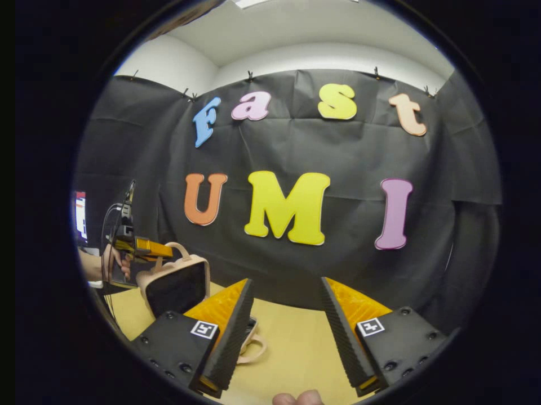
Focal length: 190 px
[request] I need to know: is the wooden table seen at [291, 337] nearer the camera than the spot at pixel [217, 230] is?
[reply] Yep
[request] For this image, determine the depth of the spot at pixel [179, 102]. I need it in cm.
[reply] Approximately 120.2cm
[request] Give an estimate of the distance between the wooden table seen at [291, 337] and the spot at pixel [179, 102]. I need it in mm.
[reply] Approximately 1906mm
